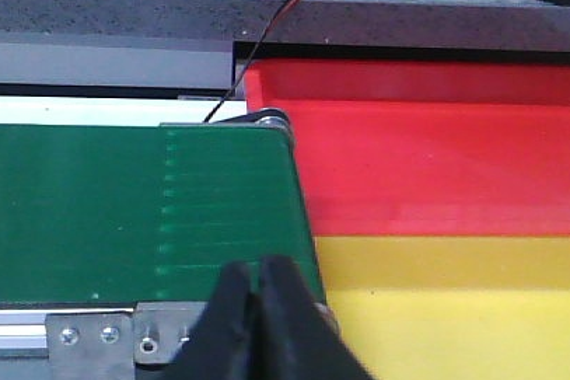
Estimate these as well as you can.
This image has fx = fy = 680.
[request] Q: lateral offset of the red tray at (x=412, y=147) from the end effector's fingertips.
[reply] 4.9 in right, more or less.
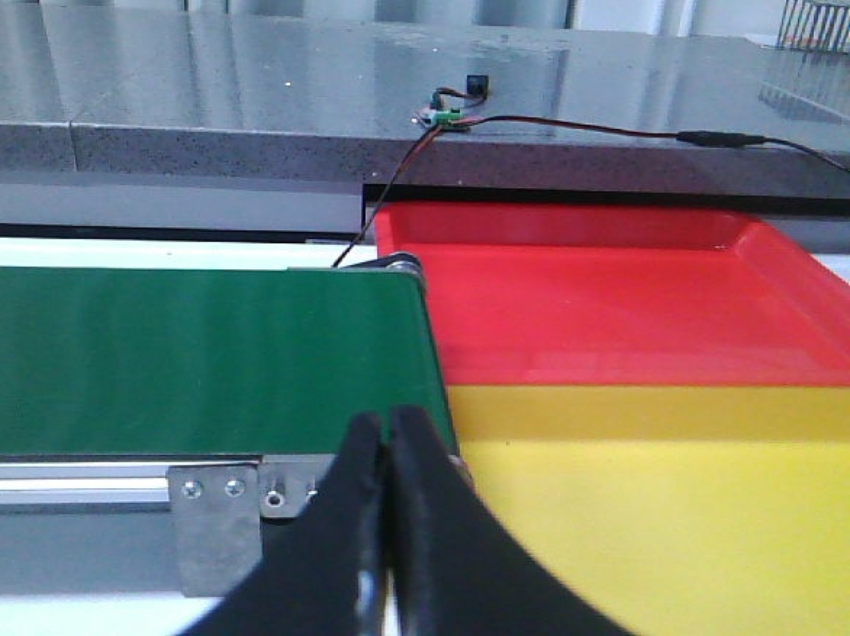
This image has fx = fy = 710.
[request] Q: lateral offset of the red tray at (x=549, y=294) from the end effector's fingertips.
[reply] 4.9 in right, more or less.
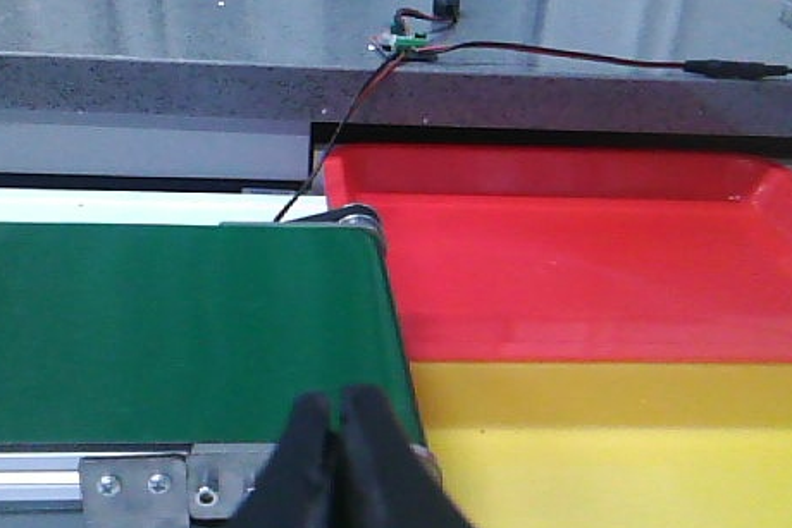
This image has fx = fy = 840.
[request] Q: lateral offset of the yellow tray at (x=693, y=504) from the end effector's fingertips.
[reply] 5.7 in right, more or less.
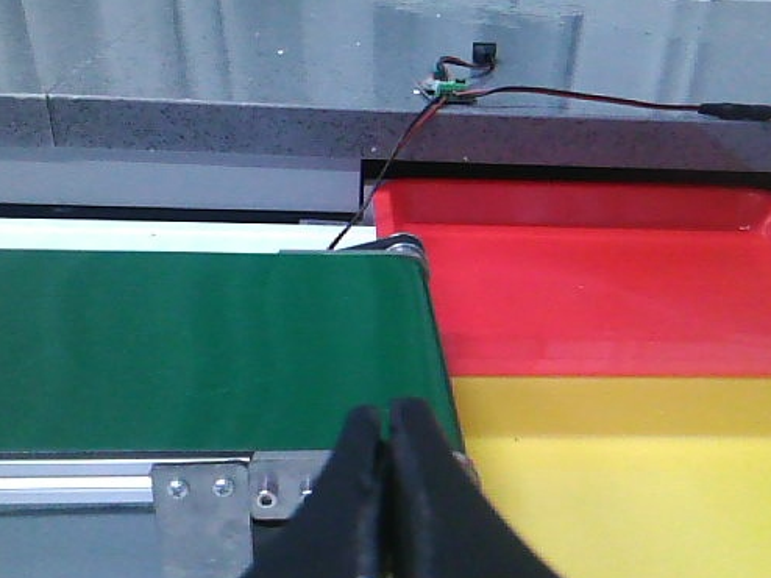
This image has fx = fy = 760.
[request] Q: lateral offset of the yellow tray at (x=709, y=506) from the end effector's fingertips.
[reply] 5.7 in right, more or less.
